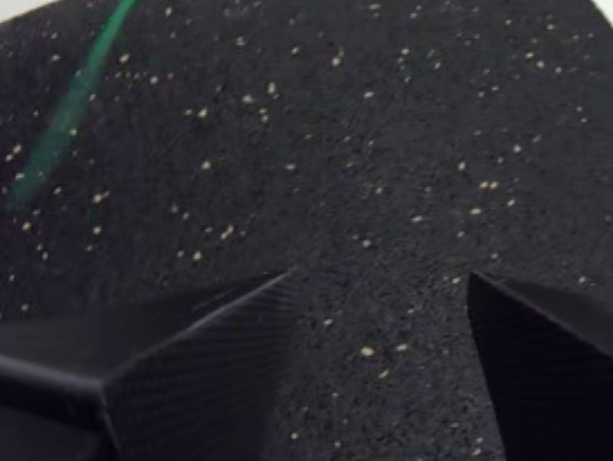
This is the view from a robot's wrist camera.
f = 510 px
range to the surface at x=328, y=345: 0.284 m.
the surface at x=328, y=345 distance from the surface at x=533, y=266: 0.133 m.
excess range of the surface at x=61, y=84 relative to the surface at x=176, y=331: 0.278 m.
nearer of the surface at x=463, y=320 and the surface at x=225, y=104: The surface at x=463, y=320.
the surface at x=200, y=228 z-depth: 0.309 m.
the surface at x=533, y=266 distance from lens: 0.294 m.
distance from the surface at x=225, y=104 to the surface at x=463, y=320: 0.208 m.
